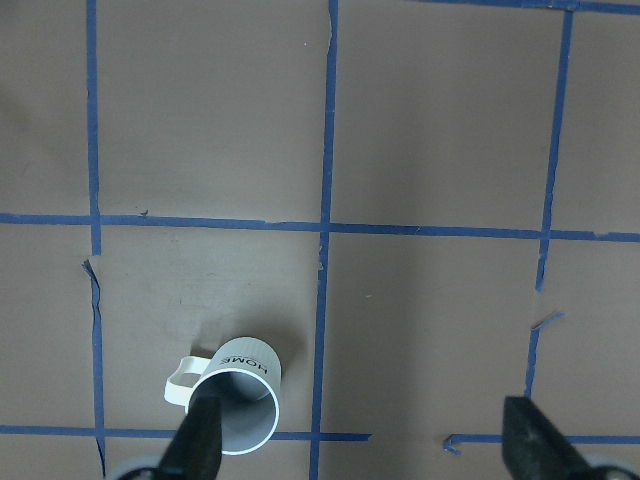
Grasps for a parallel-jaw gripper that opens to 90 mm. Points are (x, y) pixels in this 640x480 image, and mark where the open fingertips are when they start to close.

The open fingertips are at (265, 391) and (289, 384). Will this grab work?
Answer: Yes

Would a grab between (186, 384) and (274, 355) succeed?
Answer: No

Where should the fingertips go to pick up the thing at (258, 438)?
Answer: [[249, 387], [293, 370]]

